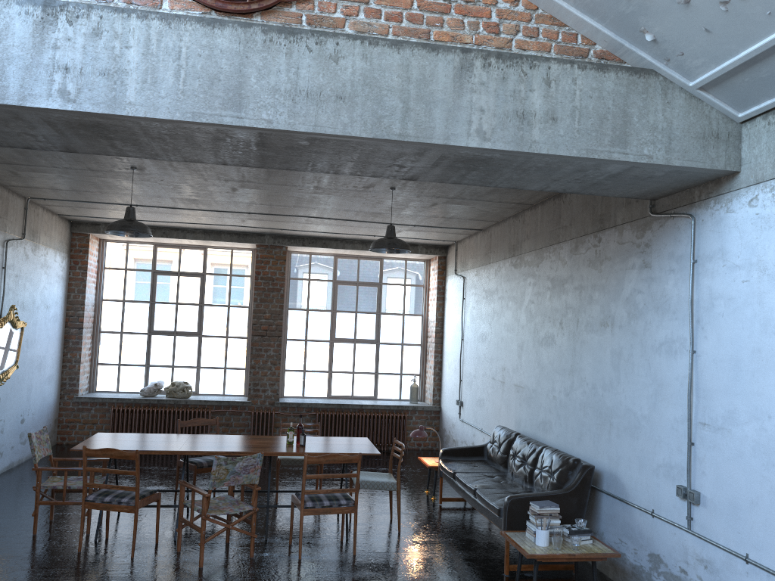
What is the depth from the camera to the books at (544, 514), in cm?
584.9
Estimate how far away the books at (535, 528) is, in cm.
584.5
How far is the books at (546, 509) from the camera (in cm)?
585.4
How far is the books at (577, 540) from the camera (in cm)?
582.4
